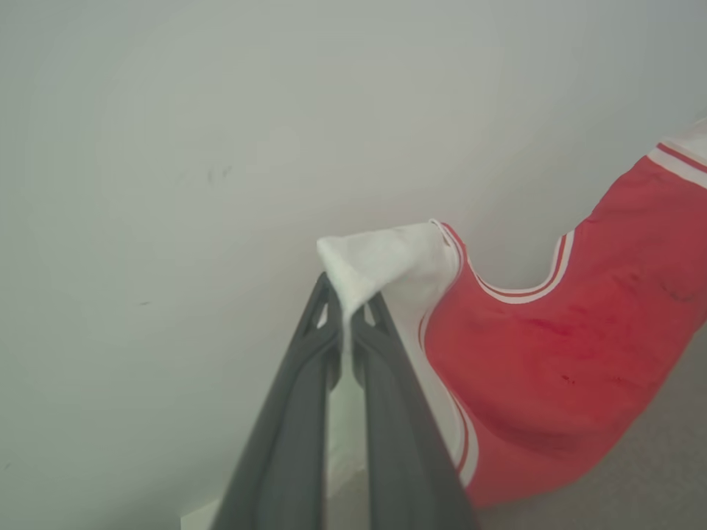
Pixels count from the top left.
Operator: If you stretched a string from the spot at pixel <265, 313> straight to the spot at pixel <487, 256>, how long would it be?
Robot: roughly 0.271 meters
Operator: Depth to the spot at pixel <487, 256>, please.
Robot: roughly 0.437 meters
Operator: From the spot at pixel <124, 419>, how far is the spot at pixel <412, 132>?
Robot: roughly 0.438 meters
